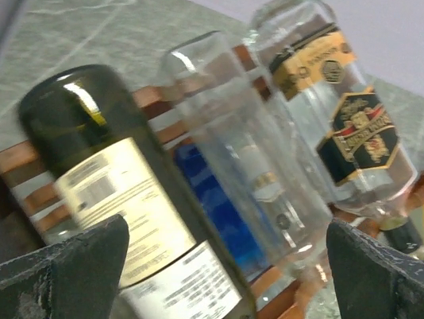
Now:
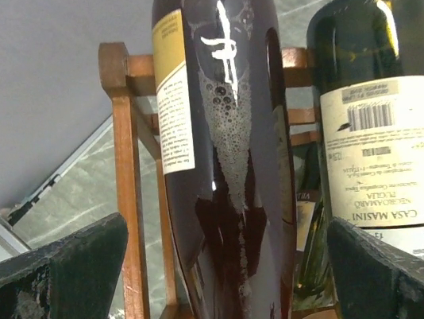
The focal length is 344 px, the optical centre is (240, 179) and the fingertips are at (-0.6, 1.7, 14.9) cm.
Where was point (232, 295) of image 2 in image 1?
out of view
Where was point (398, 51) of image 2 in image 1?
[104, 120]
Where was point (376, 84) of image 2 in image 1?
[88, 162]
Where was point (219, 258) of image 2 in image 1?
out of view
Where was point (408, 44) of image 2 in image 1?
[110, 112]
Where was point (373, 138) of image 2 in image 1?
[107, 208]
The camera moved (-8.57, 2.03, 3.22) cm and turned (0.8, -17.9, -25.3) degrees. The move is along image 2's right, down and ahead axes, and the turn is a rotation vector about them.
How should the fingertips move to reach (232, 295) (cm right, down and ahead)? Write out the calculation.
In image 1: out of view, so can't triangulate
Depth ≈ 17.5 cm
Right of the camera = (x - centre x) * depth / focal length = (232 - 240) * 17.5 / 344 = -0.4 cm
Down from the camera = (y - centre y) * depth / focal length = (295 - 179) * 17.5 / 344 = 5.9 cm
Offset = (right, down, depth) - fingertips = (-0.4, 5.9, 17.5) - (-0.6, 1.7, 14.9) = (0.2, 4.2, 2.6) cm
Between the fingers? no
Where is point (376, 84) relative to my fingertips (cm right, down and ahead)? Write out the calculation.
In image 1: (88, 162)
Lens distortion: small
Without the rotation = (88, 162) rotated by (-0.8, 17.9, 25.3) degrees = (220, 132)
Parallax in x = 220 - 376 = -156 px
Pixels from centre = 220 - 240 = -20 px
Depth = (focal length * move right - pixels from centre * move ahead) / parallax = (344 * (-8.57) - (-20) * 3.22) / (-156) = (-2948.08 - (-64.4)) / (-156) = -2883.68 / (-156) = 18.5 cm
Right of the camera = (x - centre x) * depth / focal length = (376 - 240) * 18.5 / 344 = 7.3 cm
Down from the camera = (y - centre y) * depth / focal length = (84 - 179) * 18.5 / 344 = -5.1 cm
Offset = (right, down, depth) - fingertips = (7.3, -5.1, 18.5) - (-0.6, 1.7, 14.9) = (7.9, -6.8, 3.6) cm
Between the fingers? no
